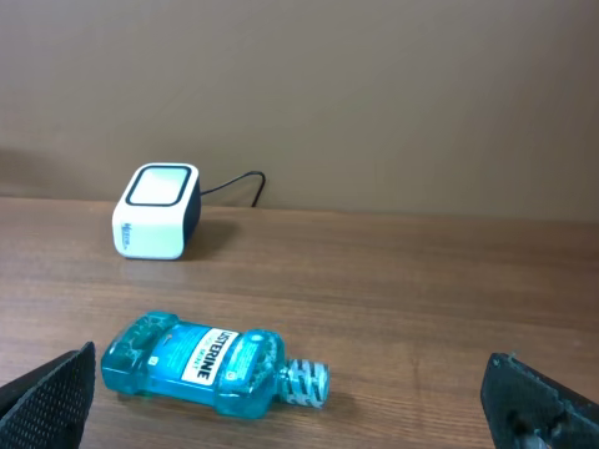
### Tell me how wide the white barcode scanner is.
~10.5 cm

### Tell which is farther away: the blue bottle or the white barcode scanner.
The white barcode scanner

